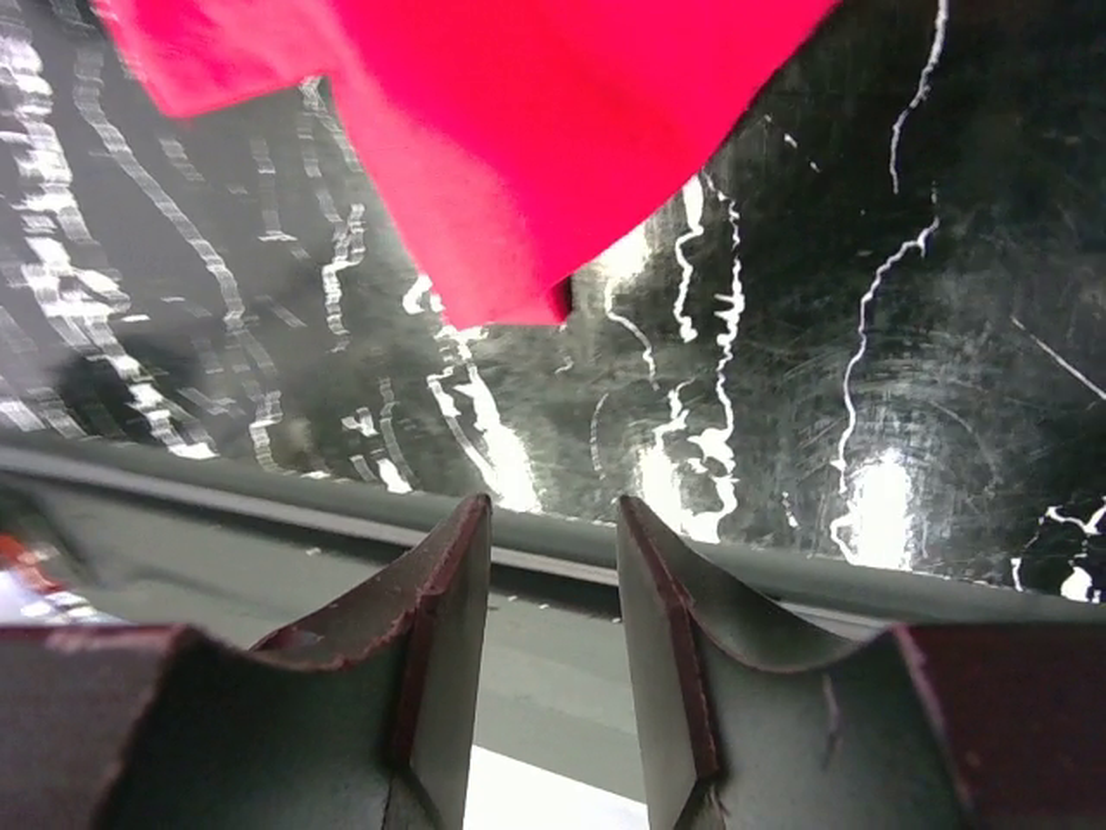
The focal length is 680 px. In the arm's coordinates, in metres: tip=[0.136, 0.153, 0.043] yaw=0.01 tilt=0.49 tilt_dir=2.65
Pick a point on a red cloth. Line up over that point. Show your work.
Red cloth: at (521, 130)
Going straight down, the gripper lands at: (611, 422)
Offset right in the image ≈ -0.013 m
Offset up in the image ≈ 0.074 m
Image right, in the arm's axes = (cos(yaw), sin(yaw)) = (cos(0.01), sin(0.01)) = (1.000, 0.010)
Image up, in the arm's axes = (-sin(yaw), cos(yaw)) = (-0.010, 1.000)
Move = offset right × image right + offset up × image up = -0.013 × (1.000, 0.010) + 0.074 × (-0.010, 1.000) = (-0.014, 0.074) m
Goal = tip + move = (0.136, 0.153) + (-0.014, 0.074) = (0.122, 0.227) m
Length of the move = √((-0.014)² + 0.074²) = 0.075 m
Lined up already (within 0.02 m)? 0.075 ≥ 0.02, so no
